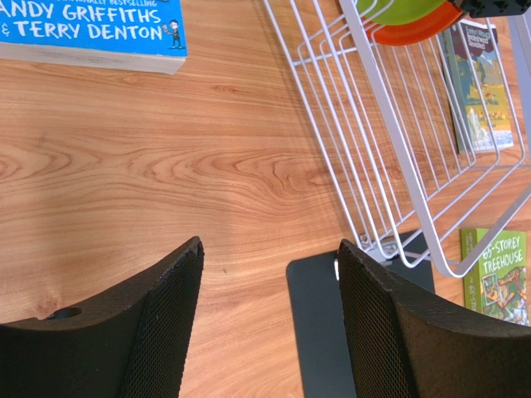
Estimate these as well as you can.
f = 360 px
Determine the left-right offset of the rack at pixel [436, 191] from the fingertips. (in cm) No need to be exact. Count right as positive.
+22
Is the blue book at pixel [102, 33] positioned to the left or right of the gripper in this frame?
left
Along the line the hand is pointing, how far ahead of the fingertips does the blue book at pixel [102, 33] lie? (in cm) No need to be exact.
15
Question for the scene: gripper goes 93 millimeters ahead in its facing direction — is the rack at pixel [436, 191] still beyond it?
yes
